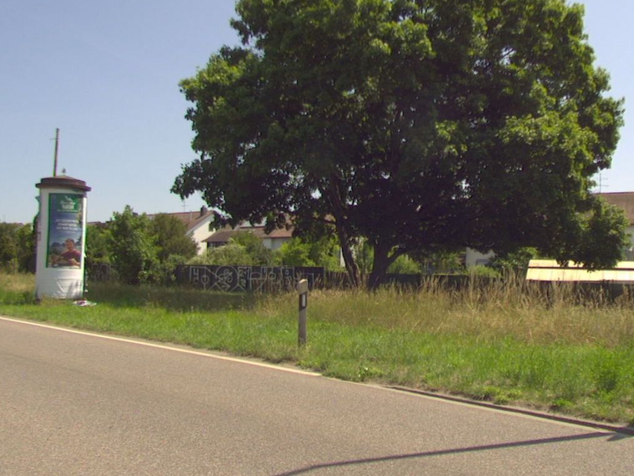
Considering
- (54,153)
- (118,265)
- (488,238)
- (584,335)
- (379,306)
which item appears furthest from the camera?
(54,153)

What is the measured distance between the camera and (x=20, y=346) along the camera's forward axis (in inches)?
456

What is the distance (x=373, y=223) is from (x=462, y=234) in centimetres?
498

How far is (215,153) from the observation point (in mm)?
25837

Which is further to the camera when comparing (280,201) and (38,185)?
(280,201)

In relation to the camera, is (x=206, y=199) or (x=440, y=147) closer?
(x=440, y=147)

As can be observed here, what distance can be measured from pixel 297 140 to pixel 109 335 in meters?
9.38

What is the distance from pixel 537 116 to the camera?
20.6 meters

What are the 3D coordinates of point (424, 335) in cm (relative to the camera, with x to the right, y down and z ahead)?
(208, 183, 1190)

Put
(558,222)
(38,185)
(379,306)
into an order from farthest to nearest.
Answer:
(558,222) > (38,185) > (379,306)

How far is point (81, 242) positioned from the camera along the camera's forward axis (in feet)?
71.0

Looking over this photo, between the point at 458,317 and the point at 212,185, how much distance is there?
16.7 metres

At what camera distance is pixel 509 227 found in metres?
26.3

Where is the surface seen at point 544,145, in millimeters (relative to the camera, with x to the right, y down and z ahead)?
(7123, -2809, 18985)

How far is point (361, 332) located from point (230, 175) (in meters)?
12.1

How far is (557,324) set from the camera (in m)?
10.9

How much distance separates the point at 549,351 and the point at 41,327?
1145cm

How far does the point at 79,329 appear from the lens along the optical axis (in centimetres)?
1421

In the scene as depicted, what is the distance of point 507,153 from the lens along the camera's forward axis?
1916 cm

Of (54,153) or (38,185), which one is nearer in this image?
(38,185)

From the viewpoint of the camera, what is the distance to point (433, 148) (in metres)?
19.2

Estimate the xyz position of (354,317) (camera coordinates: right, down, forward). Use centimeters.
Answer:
(87, 174, 1415)

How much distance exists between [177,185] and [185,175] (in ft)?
2.29
